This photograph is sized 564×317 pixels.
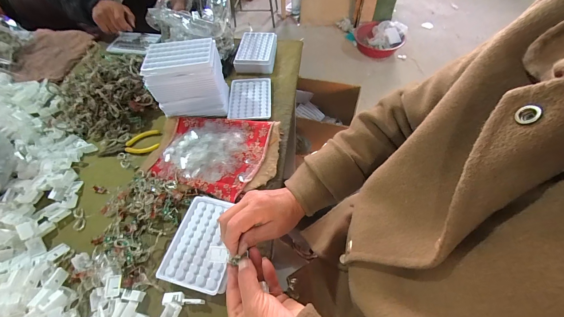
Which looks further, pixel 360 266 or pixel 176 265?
pixel 176 265

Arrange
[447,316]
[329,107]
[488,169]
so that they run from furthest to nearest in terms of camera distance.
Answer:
[329,107] > [447,316] > [488,169]

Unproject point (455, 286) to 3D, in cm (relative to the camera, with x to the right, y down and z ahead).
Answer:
(13.2, 9.7, 18.0)

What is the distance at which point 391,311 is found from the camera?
209 mm

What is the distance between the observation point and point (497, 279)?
0.490ft

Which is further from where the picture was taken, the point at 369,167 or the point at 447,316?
the point at 369,167

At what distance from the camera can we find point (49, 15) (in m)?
0.80

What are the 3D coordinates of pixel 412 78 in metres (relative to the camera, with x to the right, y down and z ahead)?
(0.977, -0.600, 1.781)

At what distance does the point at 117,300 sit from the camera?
0.32 m

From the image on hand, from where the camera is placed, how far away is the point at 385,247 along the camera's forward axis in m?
0.23

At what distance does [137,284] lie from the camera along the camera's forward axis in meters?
0.34

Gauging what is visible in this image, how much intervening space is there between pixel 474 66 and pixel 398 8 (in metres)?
2.14

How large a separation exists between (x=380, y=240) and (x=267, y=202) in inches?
5.29

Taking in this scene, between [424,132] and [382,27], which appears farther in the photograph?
[382,27]

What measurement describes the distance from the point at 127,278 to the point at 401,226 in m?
0.38

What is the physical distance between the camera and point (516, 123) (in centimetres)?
13.7

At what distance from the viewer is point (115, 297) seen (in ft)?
1.08

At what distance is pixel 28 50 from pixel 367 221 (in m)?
0.99

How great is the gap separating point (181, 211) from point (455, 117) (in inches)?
15.87

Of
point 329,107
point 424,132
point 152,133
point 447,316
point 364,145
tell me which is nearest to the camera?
point 447,316

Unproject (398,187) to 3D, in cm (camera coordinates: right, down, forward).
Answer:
(12.0, 3.0, 24.3)

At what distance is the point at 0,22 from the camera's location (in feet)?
2.09

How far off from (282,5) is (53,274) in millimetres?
2454
